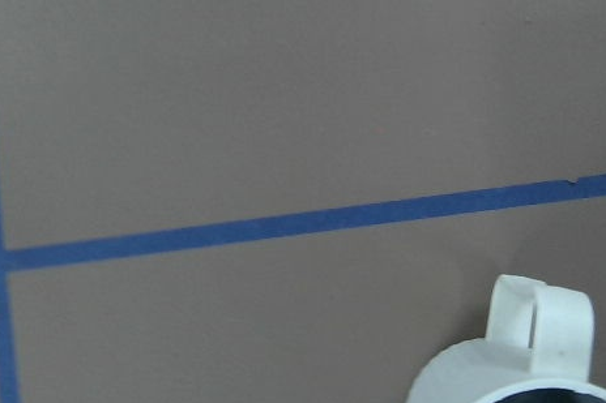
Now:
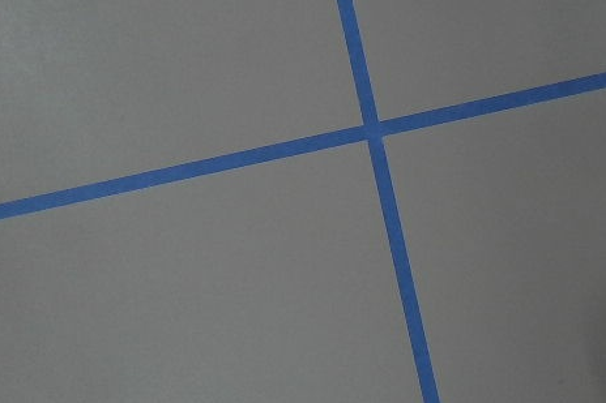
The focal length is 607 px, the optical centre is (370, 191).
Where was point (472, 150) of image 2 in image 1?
[129, 304]
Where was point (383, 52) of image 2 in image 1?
[22, 154]
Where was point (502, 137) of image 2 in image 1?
[173, 289]
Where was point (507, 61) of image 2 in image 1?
[192, 182]
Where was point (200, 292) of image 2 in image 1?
out of view
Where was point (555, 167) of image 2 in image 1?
[244, 339]
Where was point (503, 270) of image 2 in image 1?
out of view
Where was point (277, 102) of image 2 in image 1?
out of view
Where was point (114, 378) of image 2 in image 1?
out of view
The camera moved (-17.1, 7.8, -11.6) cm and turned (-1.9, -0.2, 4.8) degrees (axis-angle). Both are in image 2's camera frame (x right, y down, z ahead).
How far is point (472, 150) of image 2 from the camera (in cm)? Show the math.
Match in image 1: (129, 304)
Lens distortion: small
Corrected for the turn = (129, 304) rotated by (1.9, 0.2, -4.8) degrees = (142, 303)
Disparity in x = 142 − 472 = -330 px
Pixels from centre = 142 − 370 = -228 px
Depth = (focal length × move right − pixels from centre × move ahead) ÷ disparity = (607 × (-17.1) − (-228) × (-11.6)) ÷ (-330) = (-10379.7 − 2644.8) ÷ (-330) = -13024.5 ÷ (-330) = 39.5 cm
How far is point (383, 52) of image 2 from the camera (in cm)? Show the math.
Match in image 1: (22, 154)
Lens distortion: small
Corrected for the turn = (22, 154) rotated by (1.9, 0.2, -4.8) degrees = (21, 163)
Disparity in x = 21 − 383 = -362 px
Pixels from centre = 21 − 370 = -349 px
Depth = (focal length × move right − pixels from centre × move ahead) ÷ disparity = (607 × (-17.1) − (-349) × (-11.6)) ÷ (-362) = (-10379.7 − 4048.4) ÷ (-362) = -14428.1 ÷ (-362) = 39.9 cm
